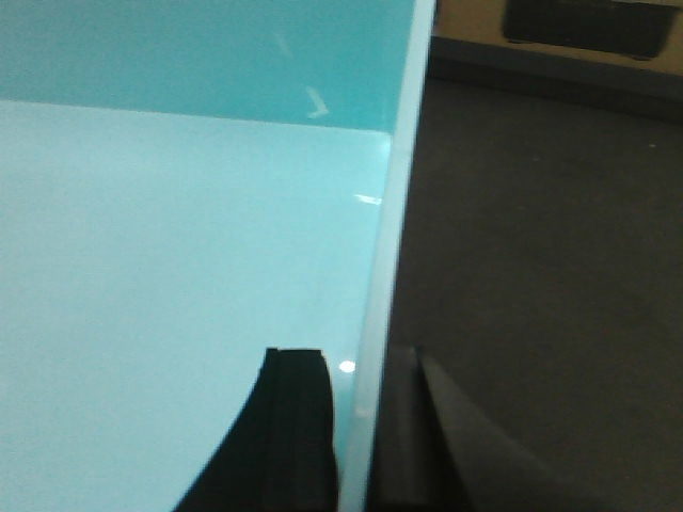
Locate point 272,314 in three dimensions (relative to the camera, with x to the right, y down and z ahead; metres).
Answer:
(-0.025, 0.028, 0.200)

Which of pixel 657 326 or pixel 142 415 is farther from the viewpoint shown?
pixel 657 326

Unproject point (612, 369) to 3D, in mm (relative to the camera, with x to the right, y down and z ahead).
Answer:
(277, 131, 542)

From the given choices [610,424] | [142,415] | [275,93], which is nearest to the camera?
[142,415]

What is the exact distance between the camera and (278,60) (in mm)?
208

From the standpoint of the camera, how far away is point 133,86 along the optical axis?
21.7 centimetres

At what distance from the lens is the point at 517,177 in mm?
765

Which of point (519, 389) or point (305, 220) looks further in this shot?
point (519, 389)

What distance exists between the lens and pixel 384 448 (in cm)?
8.7

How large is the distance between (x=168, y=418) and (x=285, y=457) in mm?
128

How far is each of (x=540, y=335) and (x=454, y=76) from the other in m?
0.368

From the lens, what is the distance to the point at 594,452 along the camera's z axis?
488 mm

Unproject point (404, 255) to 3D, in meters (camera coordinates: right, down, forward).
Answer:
(0.086, 0.019, 0.696)

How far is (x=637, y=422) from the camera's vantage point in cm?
50.6

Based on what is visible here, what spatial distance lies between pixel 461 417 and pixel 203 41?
0.568 ft

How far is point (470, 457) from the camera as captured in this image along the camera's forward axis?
0.245ft

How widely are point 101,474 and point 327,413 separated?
0.134 m

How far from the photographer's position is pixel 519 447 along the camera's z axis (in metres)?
0.084

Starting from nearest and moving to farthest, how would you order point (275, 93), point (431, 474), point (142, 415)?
point (431, 474) → point (142, 415) → point (275, 93)

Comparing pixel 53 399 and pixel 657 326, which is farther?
pixel 657 326

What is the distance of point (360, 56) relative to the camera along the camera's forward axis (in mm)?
205

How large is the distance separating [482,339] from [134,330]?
467mm

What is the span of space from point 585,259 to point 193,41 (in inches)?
23.33
